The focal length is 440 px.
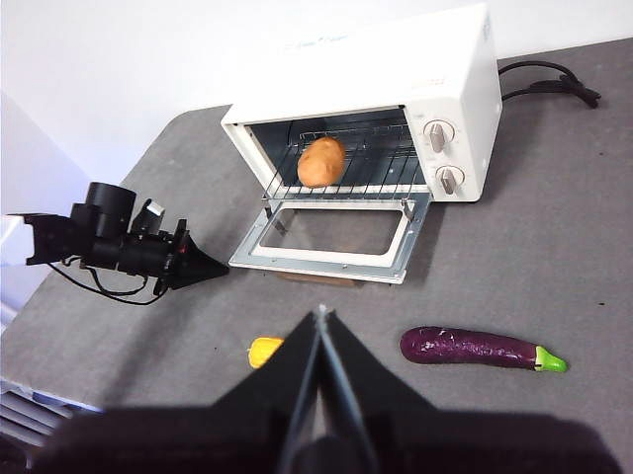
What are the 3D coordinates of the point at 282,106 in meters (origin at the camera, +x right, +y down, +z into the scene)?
(-0.059, -0.181, 0.621)

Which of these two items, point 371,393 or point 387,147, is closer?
point 371,393

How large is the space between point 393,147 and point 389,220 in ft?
0.418

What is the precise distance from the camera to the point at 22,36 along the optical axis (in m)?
1.131

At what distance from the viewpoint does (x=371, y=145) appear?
75.6 centimetres

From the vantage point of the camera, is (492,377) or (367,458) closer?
(367,458)

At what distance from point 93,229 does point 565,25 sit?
83.4cm

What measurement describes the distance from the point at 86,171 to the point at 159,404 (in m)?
1.187

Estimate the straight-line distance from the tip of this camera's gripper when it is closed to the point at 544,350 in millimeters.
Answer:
415

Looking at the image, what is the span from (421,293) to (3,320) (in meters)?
1.412

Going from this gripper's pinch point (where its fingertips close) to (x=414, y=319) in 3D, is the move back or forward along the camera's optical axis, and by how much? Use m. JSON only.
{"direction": "forward", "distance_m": 0.437}

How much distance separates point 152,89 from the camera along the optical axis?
116.5cm

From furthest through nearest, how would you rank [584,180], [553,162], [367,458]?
1. [553,162]
2. [584,180]
3. [367,458]

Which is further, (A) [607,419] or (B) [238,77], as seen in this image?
(B) [238,77]

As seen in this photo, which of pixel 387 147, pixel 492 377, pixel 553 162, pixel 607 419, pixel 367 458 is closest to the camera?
pixel 367 458

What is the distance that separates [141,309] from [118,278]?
115 mm

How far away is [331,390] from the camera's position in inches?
4.06

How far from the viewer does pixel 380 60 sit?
600 mm

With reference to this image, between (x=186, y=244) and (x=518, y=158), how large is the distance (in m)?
0.521

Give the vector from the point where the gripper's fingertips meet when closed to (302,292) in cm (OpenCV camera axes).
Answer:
(-3.3, 6.0, 53.5)

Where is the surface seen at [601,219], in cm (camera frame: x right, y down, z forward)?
(34.7, -2.0, 56.1)

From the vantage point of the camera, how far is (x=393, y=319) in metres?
0.582

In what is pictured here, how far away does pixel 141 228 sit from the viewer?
661 mm

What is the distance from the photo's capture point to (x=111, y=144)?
1395mm

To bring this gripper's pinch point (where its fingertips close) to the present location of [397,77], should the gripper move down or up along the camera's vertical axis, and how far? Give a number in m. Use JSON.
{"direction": "up", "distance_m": 0.224}

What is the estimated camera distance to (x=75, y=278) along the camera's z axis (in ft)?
2.950

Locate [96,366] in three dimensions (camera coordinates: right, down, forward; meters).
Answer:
(-0.367, 0.212, 0.722)
